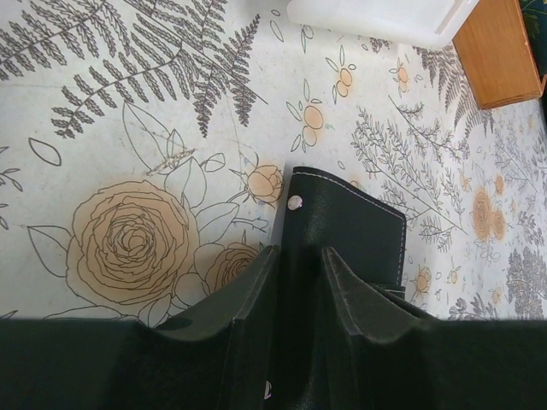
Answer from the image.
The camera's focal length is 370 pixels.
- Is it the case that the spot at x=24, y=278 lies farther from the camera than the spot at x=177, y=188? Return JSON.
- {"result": false}
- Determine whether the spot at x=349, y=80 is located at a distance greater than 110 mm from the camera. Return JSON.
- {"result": true}
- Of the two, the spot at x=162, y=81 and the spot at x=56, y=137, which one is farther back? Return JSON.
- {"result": "spot at x=162, y=81"}
